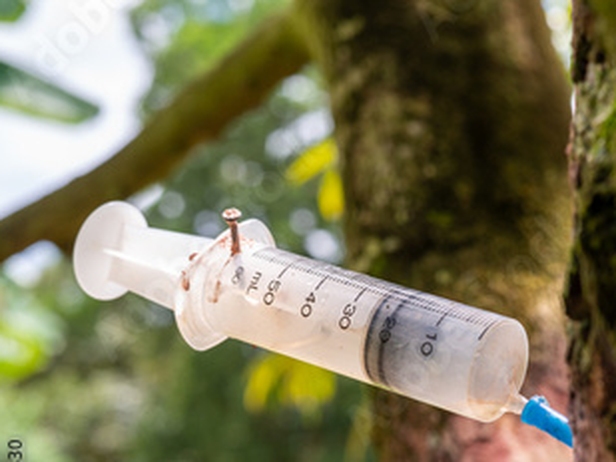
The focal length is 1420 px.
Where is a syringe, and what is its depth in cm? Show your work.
Pixel: (313, 315)
Opposite edges: (78, 235), (565, 419)
Apparent span = √((565 − 78)² + (419 − 235)²) = 521 px
Actual span ≈ 16.0 cm
Depth = focal length × actual span ÷ apparent span = 1420 × 16.0 ÷ 521 = 43.6 cm
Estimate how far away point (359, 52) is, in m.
0.558
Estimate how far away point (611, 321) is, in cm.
32.0
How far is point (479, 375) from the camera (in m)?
0.417
